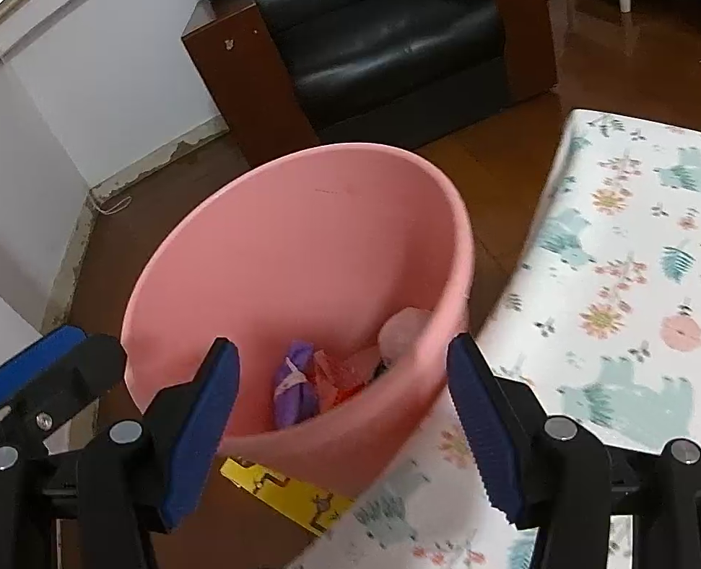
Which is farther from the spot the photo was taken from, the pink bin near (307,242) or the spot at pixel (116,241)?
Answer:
That's the spot at pixel (116,241).
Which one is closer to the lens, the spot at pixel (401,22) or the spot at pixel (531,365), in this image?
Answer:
The closer one is the spot at pixel (531,365).
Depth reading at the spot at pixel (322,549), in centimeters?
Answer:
The spot at pixel (322,549) sits about 16.9 centimetres away.
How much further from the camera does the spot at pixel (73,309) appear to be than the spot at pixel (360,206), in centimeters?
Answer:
The spot at pixel (73,309) sits 95.5 centimetres further back.
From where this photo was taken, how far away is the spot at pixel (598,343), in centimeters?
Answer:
I'd estimate 18.9 centimetres.
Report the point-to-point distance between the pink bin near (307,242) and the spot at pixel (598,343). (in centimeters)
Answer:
That's roughly 23.3 centimetres.
